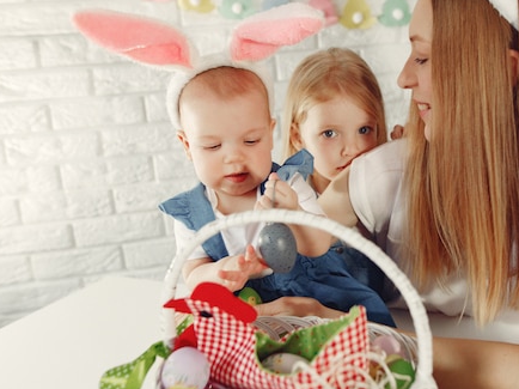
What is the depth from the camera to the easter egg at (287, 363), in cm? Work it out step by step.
Edges: (264, 359), (306, 364)
Real size across the view ≈ 5.1 cm
Size in the image = sqrt((306 - 264)^2 + (364 - 359)^2) = 42 px
Focal length ≈ 620 px
Depth = focal length * real size / size in the image = 620 * 5.1 / 42 = 75.3 cm
